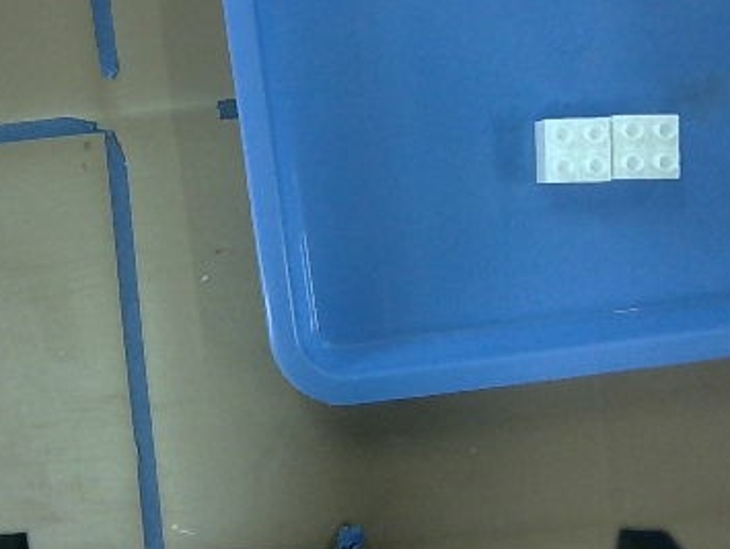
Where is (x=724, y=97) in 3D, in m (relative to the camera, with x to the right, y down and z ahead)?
(0.184, -0.092, 0.510)

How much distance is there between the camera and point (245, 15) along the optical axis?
457 millimetres

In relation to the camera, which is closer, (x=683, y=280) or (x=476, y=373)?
(x=476, y=373)

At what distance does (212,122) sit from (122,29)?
6.9 cm

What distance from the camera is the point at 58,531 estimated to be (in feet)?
1.65

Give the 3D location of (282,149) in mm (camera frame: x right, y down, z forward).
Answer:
(-43, -65, 492)

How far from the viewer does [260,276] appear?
0.50 meters

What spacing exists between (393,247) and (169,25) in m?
0.17

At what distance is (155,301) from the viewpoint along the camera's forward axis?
19.59 inches

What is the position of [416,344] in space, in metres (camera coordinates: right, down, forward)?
(0.026, 0.036, 0.504)

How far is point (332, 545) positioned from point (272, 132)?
0.22 m

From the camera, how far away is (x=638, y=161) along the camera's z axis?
0.49 m

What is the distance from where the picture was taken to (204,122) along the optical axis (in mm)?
492

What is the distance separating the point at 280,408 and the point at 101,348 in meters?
0.10

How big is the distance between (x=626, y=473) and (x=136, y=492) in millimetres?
255

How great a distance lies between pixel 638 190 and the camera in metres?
0.51

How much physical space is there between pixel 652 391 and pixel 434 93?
19.1cm

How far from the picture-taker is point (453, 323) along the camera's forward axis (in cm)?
50.9

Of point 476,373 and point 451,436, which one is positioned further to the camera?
point 451,436

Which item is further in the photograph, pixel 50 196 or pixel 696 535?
pixel 696 535

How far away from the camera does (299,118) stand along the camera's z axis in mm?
494
